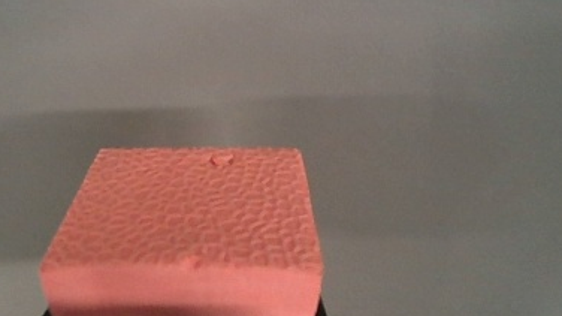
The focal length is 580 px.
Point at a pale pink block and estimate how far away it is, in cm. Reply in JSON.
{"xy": [183, 267], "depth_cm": 12.0}
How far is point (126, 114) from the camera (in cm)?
24.3
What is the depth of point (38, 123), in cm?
24.4
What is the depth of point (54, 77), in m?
0.235
